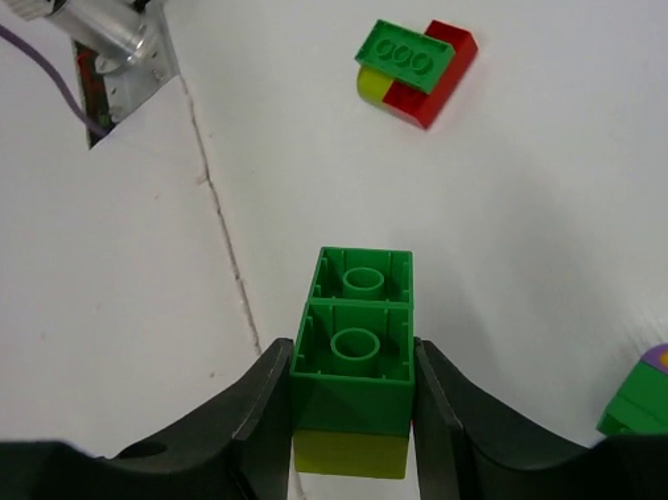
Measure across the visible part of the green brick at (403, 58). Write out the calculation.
Actual span ≈ 3.3 cm
Endpoints: (395, 78), (415, 32)
Apparent span = sqrt((415 - 395)^2 + (78 - 32)^2) = 50 px
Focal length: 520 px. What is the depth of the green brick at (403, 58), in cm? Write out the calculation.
Distance = focal length * actual span / apparent span = 520 * 3.3 / 50 = 34.3 cm
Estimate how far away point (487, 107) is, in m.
0.33
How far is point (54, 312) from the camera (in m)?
0.50
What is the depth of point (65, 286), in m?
0.50
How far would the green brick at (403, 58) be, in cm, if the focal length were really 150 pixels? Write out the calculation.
Distance = focal length * actual span / apparent span = 150 * 3.3 / 50 = 9.9 cm
